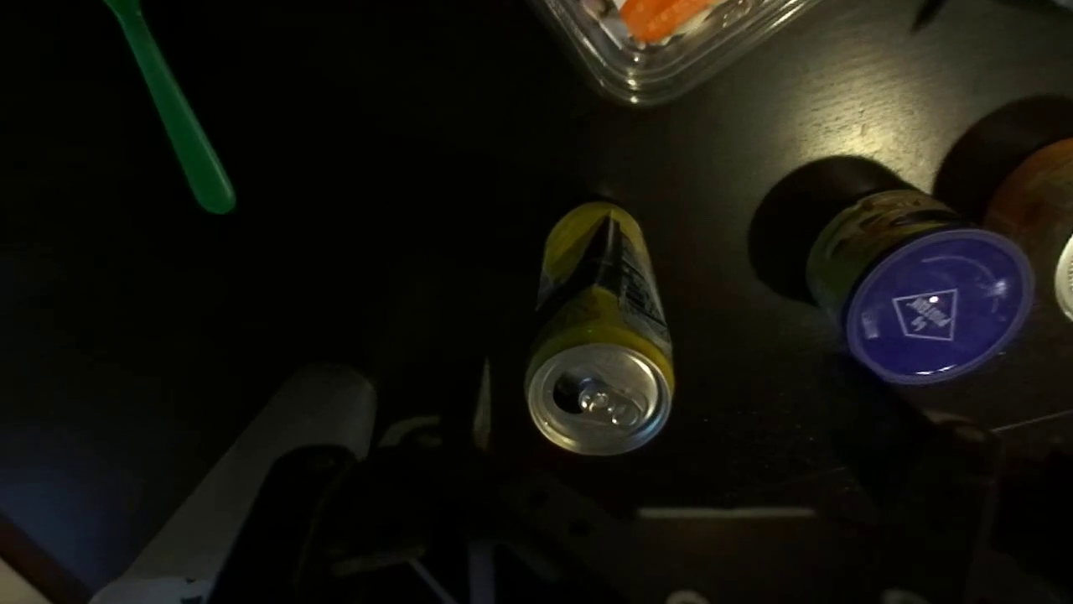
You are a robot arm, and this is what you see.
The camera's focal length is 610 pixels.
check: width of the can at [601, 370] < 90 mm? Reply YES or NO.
YES
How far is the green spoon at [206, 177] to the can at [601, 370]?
About 247 mm.
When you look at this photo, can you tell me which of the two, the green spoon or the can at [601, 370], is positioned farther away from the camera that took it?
The green spoon is further away.
